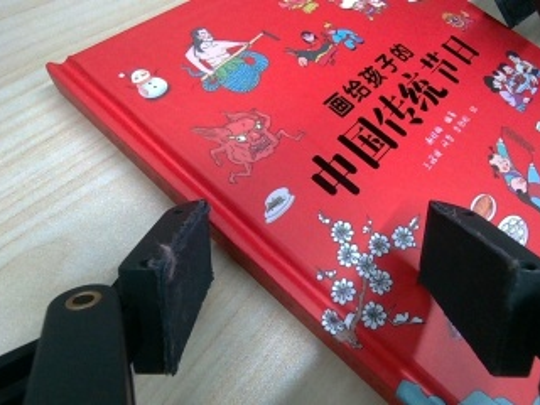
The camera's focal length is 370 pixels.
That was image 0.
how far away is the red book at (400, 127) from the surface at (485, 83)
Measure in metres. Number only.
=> 0.058
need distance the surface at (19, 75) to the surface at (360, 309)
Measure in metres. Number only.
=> 0.135
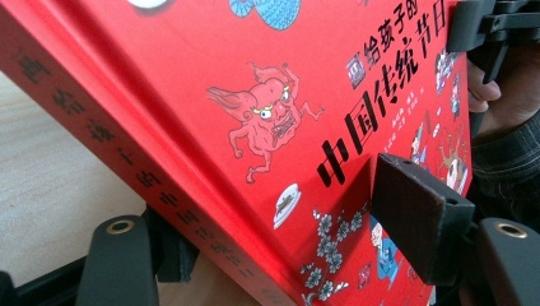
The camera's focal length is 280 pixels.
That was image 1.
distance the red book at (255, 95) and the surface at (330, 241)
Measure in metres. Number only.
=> 0.051
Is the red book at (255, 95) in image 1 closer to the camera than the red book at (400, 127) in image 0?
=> yes
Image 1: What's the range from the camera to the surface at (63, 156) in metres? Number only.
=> 0.144
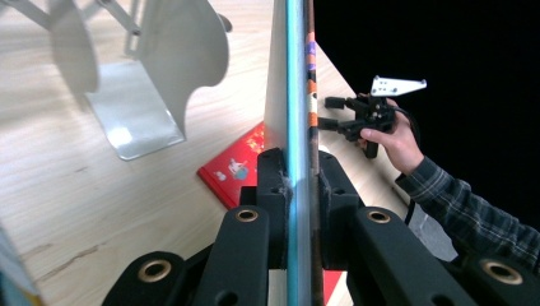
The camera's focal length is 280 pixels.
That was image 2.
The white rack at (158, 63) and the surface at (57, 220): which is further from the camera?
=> white rack at (158, 63)
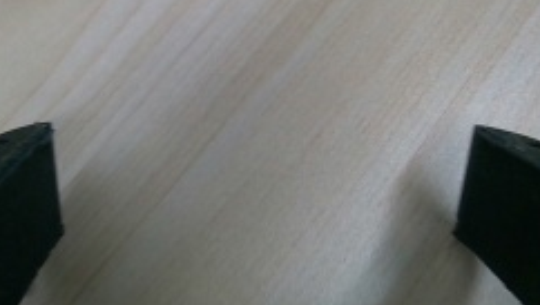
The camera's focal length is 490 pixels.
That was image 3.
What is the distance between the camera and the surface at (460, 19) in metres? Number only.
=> 0.121
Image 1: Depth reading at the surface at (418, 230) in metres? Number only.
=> 0.075
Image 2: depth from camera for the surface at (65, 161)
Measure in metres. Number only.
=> 0.288
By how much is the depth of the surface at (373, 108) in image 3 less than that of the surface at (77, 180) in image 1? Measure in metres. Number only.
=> 0.028
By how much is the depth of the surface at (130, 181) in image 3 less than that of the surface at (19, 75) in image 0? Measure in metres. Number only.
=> 0.027
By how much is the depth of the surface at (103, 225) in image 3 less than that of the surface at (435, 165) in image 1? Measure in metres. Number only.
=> 0.063
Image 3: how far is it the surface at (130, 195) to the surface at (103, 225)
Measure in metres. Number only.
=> 0.008
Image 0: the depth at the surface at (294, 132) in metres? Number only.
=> 0.111
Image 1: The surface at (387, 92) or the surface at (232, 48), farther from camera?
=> surface at (387, 92)
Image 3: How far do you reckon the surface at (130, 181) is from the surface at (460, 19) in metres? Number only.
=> 0.087
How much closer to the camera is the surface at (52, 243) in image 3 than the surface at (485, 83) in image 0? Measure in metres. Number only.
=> 0.063
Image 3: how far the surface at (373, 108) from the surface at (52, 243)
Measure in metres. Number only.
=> 0.073
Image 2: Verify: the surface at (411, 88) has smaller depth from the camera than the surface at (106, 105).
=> no
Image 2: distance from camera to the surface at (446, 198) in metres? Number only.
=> 0.482
